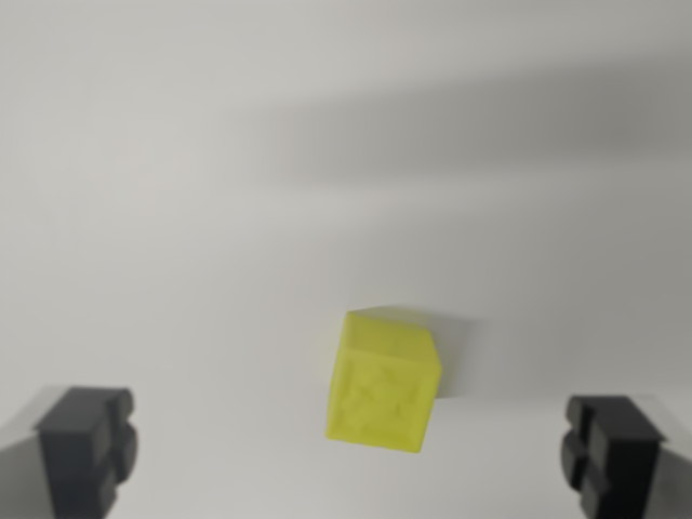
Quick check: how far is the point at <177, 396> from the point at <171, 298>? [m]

About 0.068m.

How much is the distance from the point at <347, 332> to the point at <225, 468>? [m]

About 0.144m.

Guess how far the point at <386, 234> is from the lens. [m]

About 0.326m.

